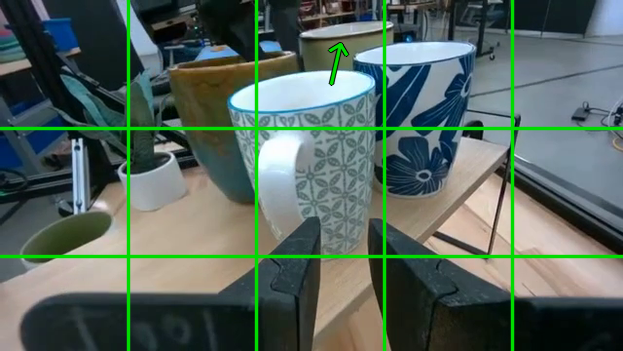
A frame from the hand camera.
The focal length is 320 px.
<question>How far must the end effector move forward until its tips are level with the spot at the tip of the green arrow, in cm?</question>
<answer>22.9 centimeters</answer>
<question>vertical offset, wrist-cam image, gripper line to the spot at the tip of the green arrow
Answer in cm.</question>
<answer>up: 6.9 centimeters</answer>
